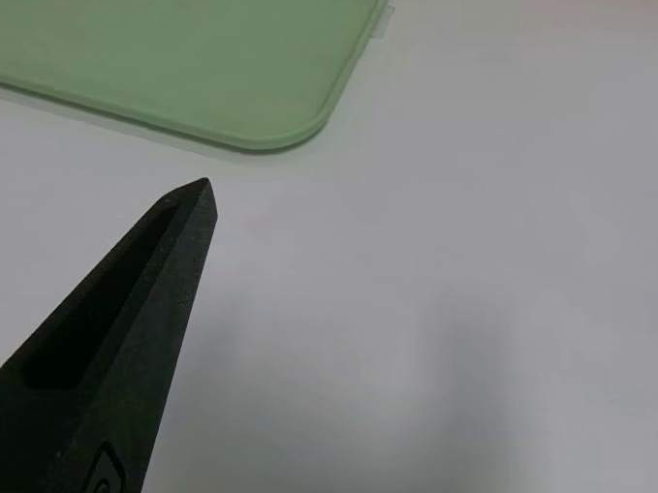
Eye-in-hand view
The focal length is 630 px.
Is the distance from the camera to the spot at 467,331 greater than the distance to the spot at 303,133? No.
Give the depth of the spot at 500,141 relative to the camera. 30.9 cm.
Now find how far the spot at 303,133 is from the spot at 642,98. 18.8 cm.
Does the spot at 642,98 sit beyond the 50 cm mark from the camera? No.
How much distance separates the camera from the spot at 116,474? 8.1 cm.
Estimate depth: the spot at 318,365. 24.5 cm.
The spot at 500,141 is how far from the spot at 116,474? 26.7 cm.
